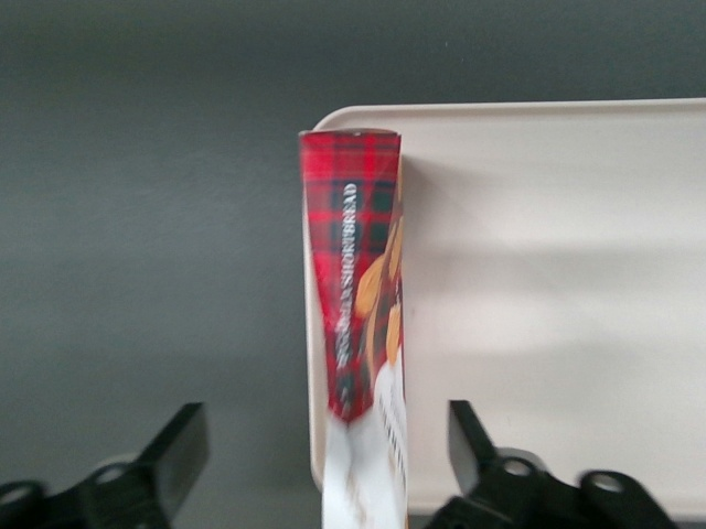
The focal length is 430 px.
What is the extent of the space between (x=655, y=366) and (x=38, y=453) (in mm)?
435

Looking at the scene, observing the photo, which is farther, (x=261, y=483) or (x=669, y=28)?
(x=261, y=483)

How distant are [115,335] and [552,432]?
306 millimetres

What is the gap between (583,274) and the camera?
0.27m

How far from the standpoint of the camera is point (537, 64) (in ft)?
0.84

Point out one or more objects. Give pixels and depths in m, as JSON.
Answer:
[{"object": "cream tray", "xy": [552, 274], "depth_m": 0.273}, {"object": "red cookie box", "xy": [354, 254], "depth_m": 0.169}]

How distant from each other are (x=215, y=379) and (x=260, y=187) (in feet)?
0.45

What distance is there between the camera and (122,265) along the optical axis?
288mm

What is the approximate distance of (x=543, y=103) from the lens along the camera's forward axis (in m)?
0.26

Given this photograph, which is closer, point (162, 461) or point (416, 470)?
point (162, 461)

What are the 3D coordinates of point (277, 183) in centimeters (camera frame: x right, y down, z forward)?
(-5.1, -5.6, 27.5)

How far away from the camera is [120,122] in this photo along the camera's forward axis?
0.28m

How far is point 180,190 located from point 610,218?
275mm

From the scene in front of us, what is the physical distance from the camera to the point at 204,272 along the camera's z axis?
0.938 feet

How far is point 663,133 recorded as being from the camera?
25.8cm

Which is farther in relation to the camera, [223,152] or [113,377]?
[113,377]

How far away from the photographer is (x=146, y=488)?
0.11 metres

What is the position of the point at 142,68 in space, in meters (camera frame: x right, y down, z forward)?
(-0.135, -0.128, 0.270)
